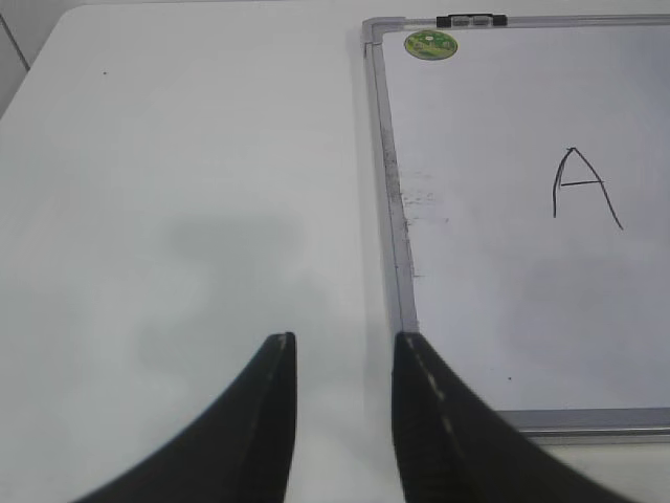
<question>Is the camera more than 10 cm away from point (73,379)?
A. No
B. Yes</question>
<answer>B. Yes</answer>
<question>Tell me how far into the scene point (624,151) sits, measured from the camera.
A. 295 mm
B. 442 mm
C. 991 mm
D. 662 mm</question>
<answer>B. 442 mm</answer>
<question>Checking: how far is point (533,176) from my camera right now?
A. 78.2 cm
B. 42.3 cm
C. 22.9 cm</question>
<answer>B. 42.3 cm</answer>
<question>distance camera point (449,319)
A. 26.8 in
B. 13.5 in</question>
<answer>B. 13.5 in</answer>
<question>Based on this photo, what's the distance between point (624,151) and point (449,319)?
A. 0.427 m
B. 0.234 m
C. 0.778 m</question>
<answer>B. 0.234 m</answer>
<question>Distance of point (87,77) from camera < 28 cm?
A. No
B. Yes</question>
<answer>A. No</answer>
